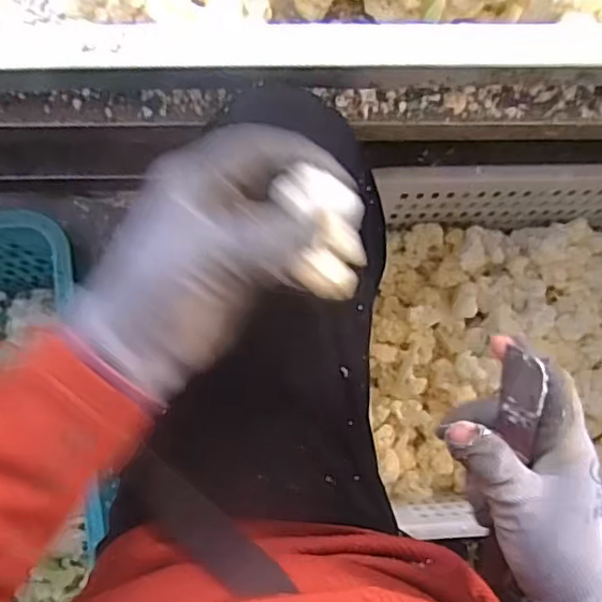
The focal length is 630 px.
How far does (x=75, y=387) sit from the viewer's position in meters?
0.320

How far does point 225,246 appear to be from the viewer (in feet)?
1.031

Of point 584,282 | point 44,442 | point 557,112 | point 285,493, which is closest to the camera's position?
point 44,442

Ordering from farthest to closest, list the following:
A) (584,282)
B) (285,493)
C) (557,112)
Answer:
(584,282) > (557,112) > (285,493)

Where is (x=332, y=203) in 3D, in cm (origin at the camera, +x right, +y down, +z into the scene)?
(1.7, -4.5, 32.5)

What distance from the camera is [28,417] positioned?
316 mm

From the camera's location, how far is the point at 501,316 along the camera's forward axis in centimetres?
70.9

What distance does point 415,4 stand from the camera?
47.3 centimetres

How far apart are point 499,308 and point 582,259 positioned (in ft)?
0.450

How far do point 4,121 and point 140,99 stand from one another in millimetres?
101

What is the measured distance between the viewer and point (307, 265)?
1.046 feet

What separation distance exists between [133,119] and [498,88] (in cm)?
27.7

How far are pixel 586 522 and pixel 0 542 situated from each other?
11.88 inches

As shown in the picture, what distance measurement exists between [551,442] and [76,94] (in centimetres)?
41.5

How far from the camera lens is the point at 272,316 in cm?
44.0

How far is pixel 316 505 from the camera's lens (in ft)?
1.421

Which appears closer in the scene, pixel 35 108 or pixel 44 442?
pixel 44 442

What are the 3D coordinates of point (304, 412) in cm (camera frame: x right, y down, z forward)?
(0.3, 8.2, 44.0)

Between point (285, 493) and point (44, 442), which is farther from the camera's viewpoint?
point (285, 493)

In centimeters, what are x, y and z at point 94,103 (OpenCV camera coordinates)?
(-15.0, -14.0, 51.3)

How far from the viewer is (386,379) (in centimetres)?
74.1

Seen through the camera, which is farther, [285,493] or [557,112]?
[557,112]

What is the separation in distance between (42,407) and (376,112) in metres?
0.329
